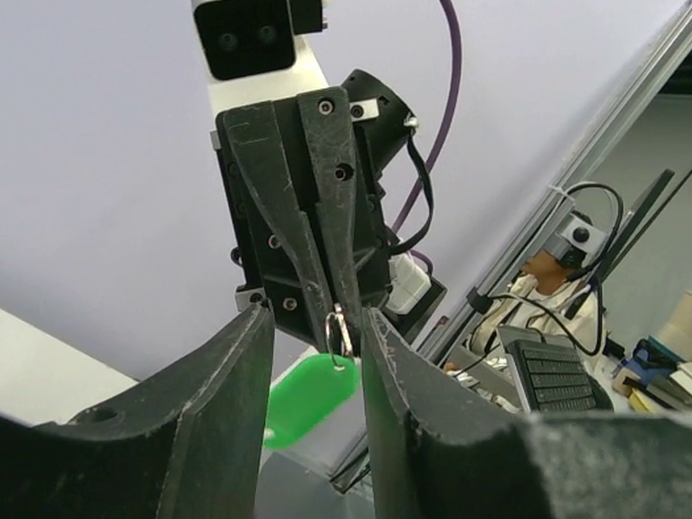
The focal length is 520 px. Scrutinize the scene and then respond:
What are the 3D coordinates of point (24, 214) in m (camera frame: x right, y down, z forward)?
(-0.487, -0.068, 0.765)

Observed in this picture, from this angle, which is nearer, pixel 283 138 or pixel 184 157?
pixel 283 138

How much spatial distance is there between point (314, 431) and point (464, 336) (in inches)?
11.76

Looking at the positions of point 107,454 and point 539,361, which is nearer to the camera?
point 107,454

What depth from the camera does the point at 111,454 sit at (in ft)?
0.15

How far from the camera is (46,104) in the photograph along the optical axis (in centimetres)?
72.3

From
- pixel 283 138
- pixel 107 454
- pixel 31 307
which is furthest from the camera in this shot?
pixel 31 307

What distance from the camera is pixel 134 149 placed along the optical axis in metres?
0.74

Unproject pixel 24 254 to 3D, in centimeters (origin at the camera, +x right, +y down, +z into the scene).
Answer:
(-49.7, -0.8, 78.2)

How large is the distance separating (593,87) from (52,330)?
0.90m

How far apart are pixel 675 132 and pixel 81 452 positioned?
14.226ft

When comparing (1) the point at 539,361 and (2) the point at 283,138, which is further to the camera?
(1) the point at 539,361

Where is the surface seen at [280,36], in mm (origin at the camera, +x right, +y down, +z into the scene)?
(-30, -102, 236)

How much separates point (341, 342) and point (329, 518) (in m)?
0.73

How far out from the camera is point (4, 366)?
66.6 cm

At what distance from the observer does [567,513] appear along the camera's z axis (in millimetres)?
30

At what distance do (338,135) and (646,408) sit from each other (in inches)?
108.76

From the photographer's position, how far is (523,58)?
71.6cm

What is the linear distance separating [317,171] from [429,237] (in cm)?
58.7

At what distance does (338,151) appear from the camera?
0.22 m

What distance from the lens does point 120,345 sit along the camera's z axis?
0.83m

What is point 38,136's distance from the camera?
0.73 m

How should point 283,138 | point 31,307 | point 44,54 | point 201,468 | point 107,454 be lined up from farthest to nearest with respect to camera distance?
point 31,307 > point 44,54 > point 283,138 > point 201,468 > point 107,454
